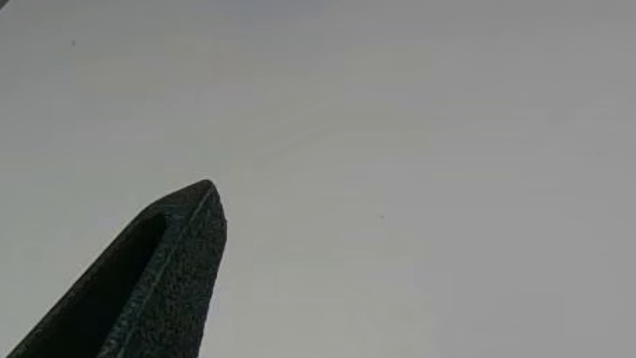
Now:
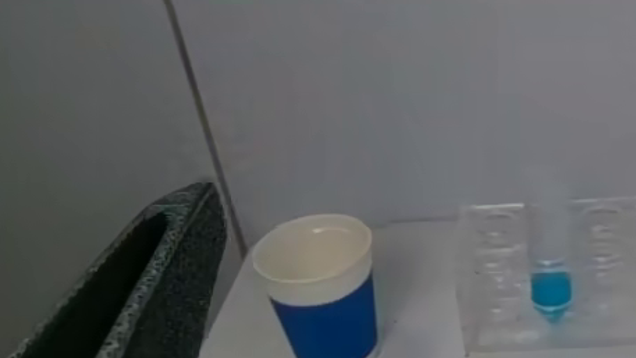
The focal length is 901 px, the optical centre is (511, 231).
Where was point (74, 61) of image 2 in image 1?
out of view
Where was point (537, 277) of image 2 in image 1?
out of view
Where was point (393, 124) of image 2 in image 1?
out of view
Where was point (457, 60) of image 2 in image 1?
out of view
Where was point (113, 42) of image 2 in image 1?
out of view
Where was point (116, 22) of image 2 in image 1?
out of view
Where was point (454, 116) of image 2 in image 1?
out of view
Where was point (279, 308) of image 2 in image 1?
out of view
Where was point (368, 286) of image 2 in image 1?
out of view
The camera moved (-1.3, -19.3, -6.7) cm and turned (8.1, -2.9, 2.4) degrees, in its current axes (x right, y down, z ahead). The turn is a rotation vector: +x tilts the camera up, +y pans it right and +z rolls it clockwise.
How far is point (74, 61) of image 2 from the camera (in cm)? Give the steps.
Same point in image 1: out of view, so can't triangulate
Estimated depth ≈ 74.0 cm
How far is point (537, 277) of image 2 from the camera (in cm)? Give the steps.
Same point in image 1: out of view, so can't triangulate
Estimated depth ≈ 60.9 cm
